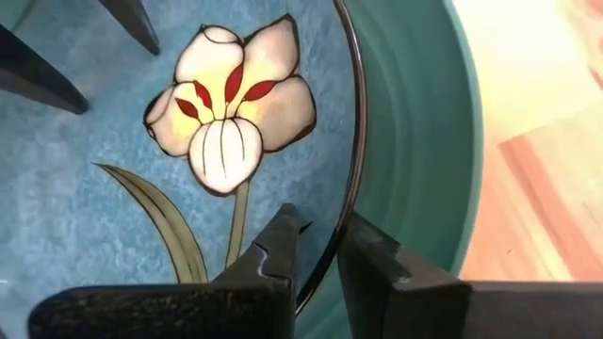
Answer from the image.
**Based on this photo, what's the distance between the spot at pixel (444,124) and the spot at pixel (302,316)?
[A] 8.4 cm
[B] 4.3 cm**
A

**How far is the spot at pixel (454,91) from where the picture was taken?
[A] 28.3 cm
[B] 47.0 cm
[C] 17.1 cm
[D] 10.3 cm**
D

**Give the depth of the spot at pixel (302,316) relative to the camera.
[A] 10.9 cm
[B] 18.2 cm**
A

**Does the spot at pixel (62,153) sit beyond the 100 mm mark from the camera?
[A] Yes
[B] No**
A

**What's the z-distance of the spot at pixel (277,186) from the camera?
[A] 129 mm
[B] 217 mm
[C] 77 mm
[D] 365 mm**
A

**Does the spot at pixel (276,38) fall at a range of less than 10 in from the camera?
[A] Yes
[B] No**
A

